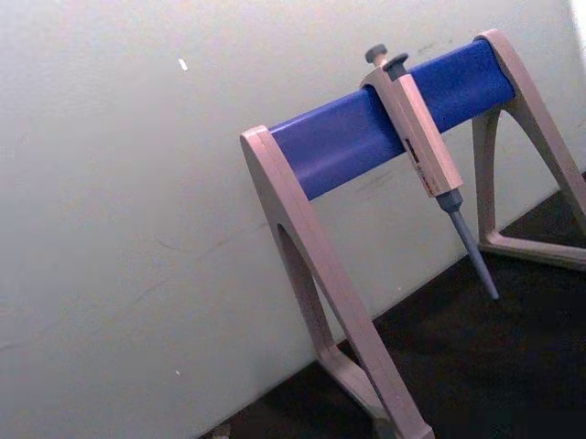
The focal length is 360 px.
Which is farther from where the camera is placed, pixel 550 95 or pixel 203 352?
pixel 550 95

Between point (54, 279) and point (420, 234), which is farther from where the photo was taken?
point (420, 234)

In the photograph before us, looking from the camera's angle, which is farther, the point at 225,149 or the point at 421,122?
the point at 225,149

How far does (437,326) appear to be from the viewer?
44.7cm

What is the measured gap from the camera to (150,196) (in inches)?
16.55

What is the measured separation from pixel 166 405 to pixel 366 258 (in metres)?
0.329

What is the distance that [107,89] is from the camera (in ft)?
1.291

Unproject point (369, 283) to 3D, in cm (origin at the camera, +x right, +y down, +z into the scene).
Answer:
(11.1, 10.2, 53.4)

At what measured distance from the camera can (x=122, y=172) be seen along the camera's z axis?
0.406 meters

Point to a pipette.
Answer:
(431, 165)

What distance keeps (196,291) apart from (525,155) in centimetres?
57.6

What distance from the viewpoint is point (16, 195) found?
372mm

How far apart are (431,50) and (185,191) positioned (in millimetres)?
419

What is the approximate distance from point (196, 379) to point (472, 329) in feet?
1.127

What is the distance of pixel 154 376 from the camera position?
0.440m

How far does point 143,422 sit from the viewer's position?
440 mm

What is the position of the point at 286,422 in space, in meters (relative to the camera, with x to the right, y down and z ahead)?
(-0.010, 0.242, 0.417)

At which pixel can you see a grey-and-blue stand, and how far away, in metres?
(343,137), 0.318 metres

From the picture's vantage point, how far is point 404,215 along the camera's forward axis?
54.6cm
